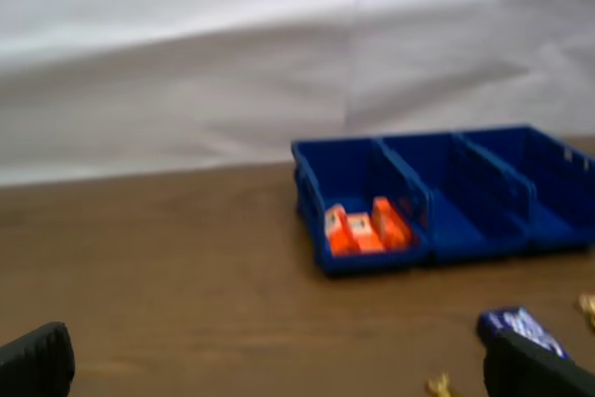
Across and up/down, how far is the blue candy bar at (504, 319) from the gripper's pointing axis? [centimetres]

To line the gripper up with the blue candy bar at (504, 319) in its own frame, it should move 16.4 cm to the right and 15.1 cm down.

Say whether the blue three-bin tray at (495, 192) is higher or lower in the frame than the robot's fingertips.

In the frame, the blue three-bin tray at (495, 192) appears higher than the robot's fingertips.

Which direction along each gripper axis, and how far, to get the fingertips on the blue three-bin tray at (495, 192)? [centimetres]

The gripper should go 20.7 cm to the right, 11.6 cm down and 33.2 cm forward.

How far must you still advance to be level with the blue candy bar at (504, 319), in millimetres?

184 mm ahead.

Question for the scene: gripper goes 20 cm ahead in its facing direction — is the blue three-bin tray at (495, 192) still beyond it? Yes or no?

yes

